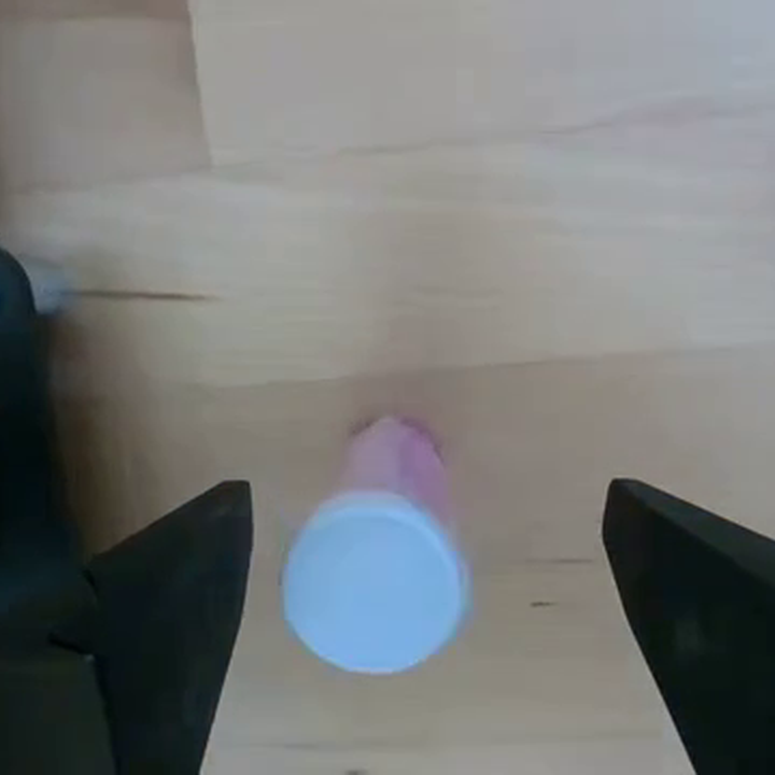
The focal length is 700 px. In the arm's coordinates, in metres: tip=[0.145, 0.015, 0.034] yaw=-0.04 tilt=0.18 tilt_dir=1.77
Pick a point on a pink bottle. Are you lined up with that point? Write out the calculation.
Pink bottle: at (382, 565)
Going straight down, the gripper lands at: (423, 515)
Offset right in the picture: about -0.006 m
Offset up in the picture: about -0.003 m
Picture right, in the arm's axes = (cos(yaw), sin(yaw)) = (cos(-0.04), sin(-0.04)) = (0.999, -0.040)
Picture up, in the arm's axes = (-sin(yaw), cos(yaw)) = (0.040, 0.999)
Move = offset right * picture right + offset up * picture up = -0.006 * (0.999, -0.040) + (-0.003) * (0.040, 0.999) = (-0.006, -0.003) m
New position = tip + move = (0.145, 0.015) + (-0.006, -0.003) = (0.139, 0.012) m
Length of the move = sqrt((-0.006)^2 + (-0.003)^2) = 0.007 m
Lined up (within 0.02 m)? 0.007 < 0.02, so yes
